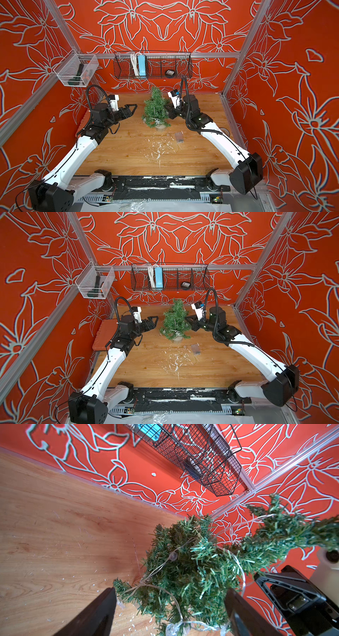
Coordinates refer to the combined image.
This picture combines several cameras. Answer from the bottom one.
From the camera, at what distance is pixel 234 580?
6.35 inches

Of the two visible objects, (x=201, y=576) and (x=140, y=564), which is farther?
(x=140, y=564)

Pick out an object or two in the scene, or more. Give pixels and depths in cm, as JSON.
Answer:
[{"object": "globe bulb", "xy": [173, 556], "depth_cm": 20.2}]

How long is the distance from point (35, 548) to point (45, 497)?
0.454ft

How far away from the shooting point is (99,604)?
0.076 metres

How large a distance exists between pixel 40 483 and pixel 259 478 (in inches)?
38.40

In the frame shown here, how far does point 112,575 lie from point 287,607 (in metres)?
0.382

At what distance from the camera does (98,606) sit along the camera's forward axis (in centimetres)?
7.5

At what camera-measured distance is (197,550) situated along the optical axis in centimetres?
16.7

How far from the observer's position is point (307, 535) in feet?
0.457

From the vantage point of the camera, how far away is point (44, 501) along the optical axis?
0.314 m

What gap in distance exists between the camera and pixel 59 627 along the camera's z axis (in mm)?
231

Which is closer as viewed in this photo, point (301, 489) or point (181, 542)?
point (181, 542)

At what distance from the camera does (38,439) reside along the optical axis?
1.074ft

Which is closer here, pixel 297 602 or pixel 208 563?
pixel 208 563

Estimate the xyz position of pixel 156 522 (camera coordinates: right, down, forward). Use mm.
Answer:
(-71, -22, 583)

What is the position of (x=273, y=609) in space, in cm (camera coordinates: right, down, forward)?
(52.3, 39.5, 60.5)

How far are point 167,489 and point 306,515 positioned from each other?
689mm
